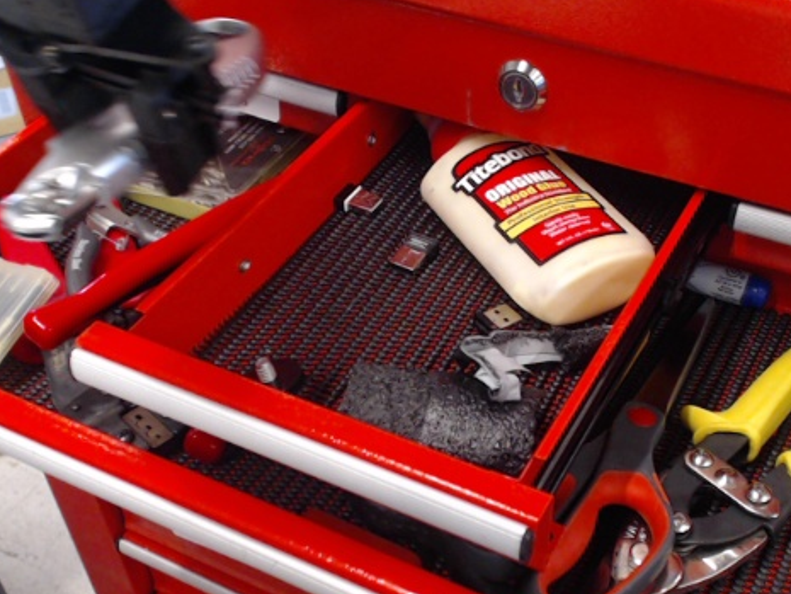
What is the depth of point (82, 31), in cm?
32.3
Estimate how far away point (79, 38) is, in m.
0.33
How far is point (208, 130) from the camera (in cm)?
37.4
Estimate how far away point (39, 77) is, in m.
0.35
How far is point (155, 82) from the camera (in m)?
0.34
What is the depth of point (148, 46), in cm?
32.6
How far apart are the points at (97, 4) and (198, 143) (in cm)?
6.6
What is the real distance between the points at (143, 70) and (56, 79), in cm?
4.2
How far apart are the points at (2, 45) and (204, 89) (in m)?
0.09
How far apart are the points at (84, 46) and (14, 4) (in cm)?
3.6
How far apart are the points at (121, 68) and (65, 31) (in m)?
0.02
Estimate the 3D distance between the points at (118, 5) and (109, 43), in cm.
1.3
